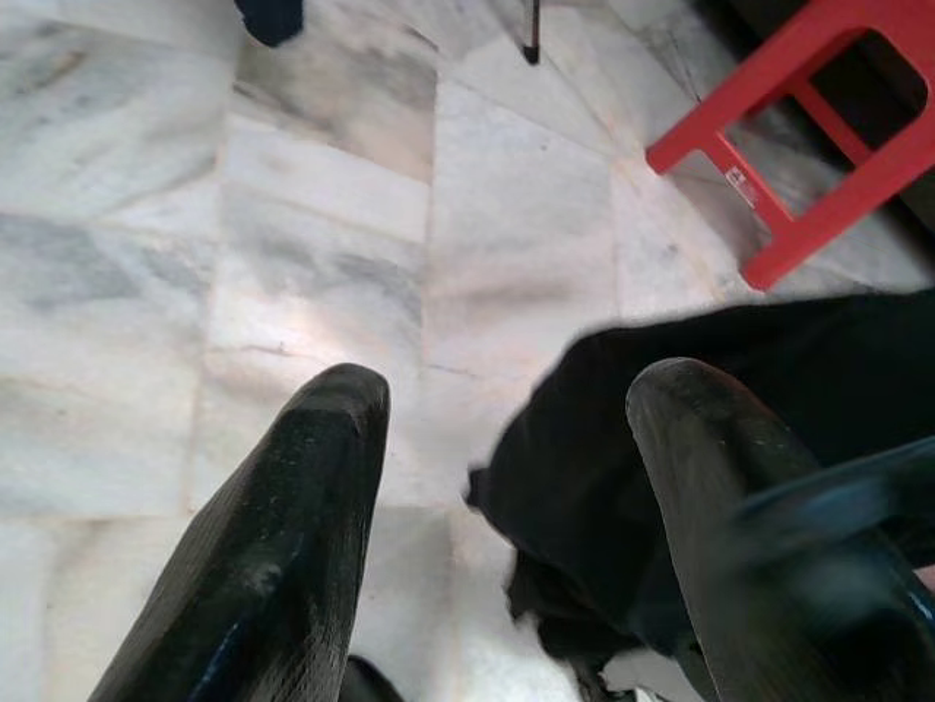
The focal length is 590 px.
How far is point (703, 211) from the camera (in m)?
1.13
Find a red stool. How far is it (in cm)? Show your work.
Pixel: (826, 28)
Edges: (762, 47), (889, 198)
Apparent span = √((889 − 762)² + (198 − 47)²) = 197 px
Actual span ≈ 30.6 cm
Distance from the camera = focal length × actual span / apparent span = 590 × 30.6 / 197 = 91.6 cm
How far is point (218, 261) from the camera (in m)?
0.78
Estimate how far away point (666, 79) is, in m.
1.22
